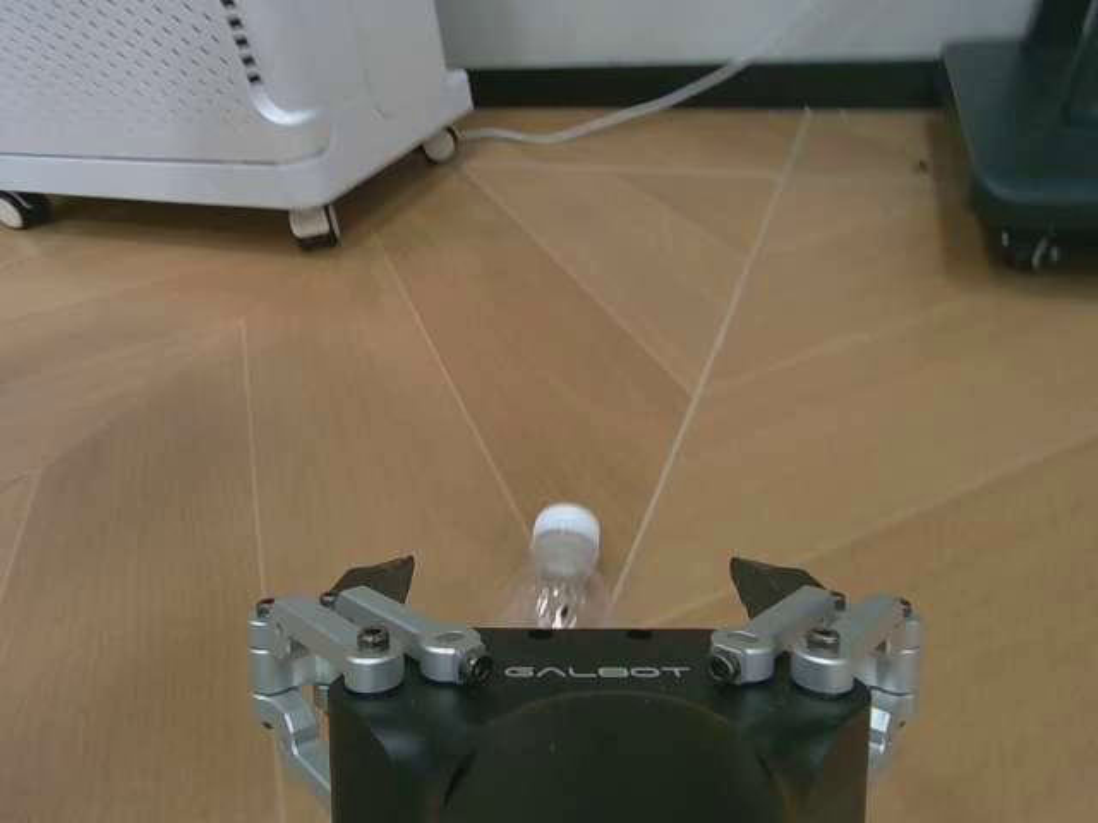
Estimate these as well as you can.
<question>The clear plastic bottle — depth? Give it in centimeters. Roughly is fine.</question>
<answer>34</answer>
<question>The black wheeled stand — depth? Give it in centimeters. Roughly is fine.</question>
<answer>53</answer>
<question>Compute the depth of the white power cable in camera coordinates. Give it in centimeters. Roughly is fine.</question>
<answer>85</answer>
